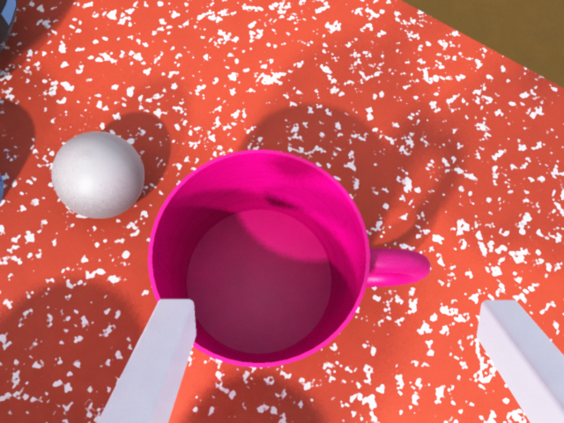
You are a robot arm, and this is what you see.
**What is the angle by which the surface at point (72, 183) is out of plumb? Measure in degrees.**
54

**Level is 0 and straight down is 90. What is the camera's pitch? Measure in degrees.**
73

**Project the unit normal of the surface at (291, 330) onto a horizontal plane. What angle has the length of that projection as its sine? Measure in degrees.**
0

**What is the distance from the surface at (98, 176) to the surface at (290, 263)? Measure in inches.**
4.0

